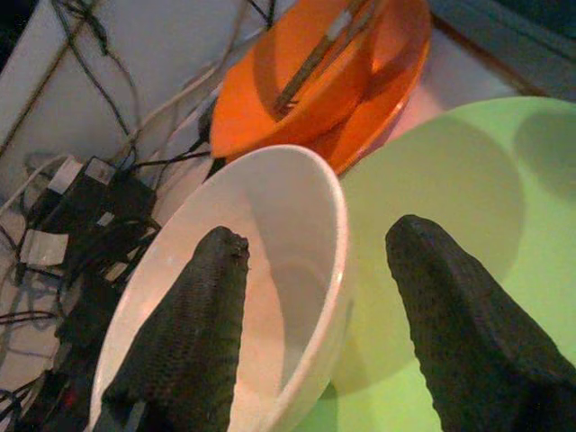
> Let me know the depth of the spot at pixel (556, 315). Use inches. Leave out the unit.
5.0
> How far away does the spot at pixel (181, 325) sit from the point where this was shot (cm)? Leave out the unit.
6.4
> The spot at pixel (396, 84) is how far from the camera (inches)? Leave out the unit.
10.2
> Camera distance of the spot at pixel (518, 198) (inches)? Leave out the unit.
6.0
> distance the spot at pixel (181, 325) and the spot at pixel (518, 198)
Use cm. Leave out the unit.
14.9
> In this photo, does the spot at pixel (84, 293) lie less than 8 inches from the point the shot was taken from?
No
